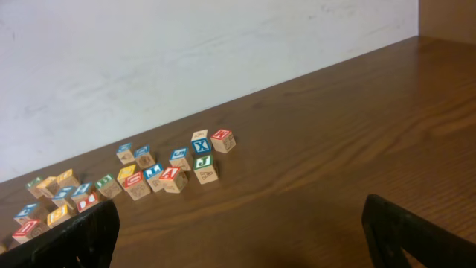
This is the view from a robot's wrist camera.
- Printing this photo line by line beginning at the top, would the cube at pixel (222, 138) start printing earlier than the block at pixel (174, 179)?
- yes
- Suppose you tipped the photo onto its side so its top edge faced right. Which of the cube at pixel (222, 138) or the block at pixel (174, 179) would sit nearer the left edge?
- the block
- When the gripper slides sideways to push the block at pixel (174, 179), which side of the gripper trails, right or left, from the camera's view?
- right
